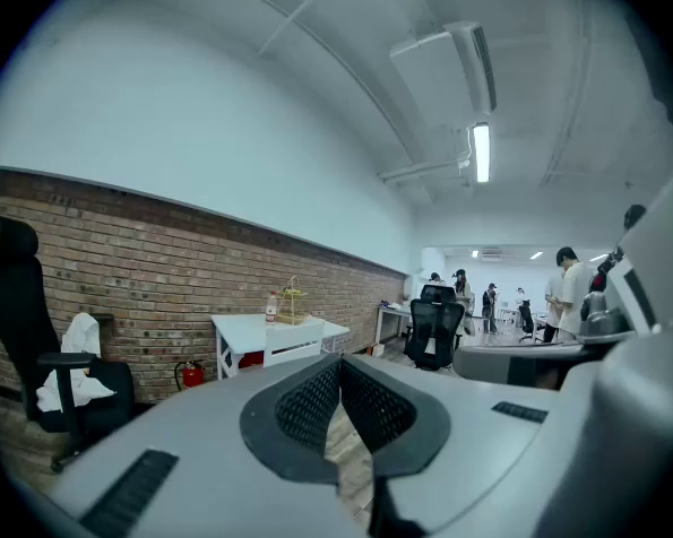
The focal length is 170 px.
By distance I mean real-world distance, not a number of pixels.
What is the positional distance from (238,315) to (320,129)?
1946 mm

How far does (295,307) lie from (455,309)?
4.957ft

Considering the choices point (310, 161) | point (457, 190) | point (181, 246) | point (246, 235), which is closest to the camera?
point (181, 246)

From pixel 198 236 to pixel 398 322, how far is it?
12.482 ft

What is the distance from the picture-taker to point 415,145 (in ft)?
6.993

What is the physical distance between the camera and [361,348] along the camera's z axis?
2.510m

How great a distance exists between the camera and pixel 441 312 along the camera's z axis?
1.463 meters

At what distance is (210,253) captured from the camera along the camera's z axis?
102.6 cm

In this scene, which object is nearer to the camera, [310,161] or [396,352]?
[310,161]

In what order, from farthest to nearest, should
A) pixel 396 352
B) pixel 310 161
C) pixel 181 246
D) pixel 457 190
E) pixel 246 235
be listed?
pixel 457 190 > pixel 396 352 > pixel 310 161 > pixel 246 235 > pixel 181 246

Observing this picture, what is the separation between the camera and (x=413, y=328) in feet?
5.519

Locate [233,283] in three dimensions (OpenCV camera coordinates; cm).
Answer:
(-76.3, 10.5, 115.5)

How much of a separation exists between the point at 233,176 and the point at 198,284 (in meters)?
0.766

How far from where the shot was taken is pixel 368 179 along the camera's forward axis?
7.288 ft

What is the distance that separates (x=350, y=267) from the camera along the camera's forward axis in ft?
7.212

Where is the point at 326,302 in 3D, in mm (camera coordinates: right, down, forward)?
(-114, 376, 1892)

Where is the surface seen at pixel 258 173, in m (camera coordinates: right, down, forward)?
(-0.579, -0.712, 1.111)

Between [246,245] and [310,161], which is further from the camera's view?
[310,161]

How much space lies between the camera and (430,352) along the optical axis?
147.2 centimetres

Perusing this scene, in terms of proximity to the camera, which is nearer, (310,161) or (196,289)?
(196,289)

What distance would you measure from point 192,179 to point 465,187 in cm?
360.0

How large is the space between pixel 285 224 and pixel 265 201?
0.240 meters

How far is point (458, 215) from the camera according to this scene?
3080 millimetres
